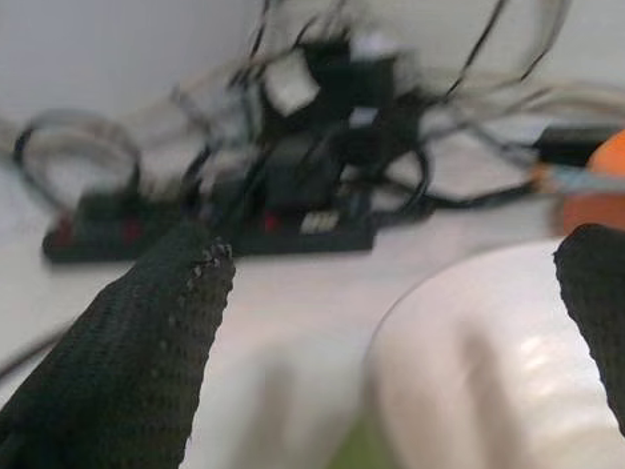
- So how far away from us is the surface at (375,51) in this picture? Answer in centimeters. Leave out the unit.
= 54.2
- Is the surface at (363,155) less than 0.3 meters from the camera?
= No.
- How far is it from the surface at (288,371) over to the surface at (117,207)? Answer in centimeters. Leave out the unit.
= 22.4
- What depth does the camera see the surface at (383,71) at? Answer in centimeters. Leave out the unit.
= 54.0
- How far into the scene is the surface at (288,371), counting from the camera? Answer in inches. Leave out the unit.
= 10.9
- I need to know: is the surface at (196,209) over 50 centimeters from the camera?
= No.
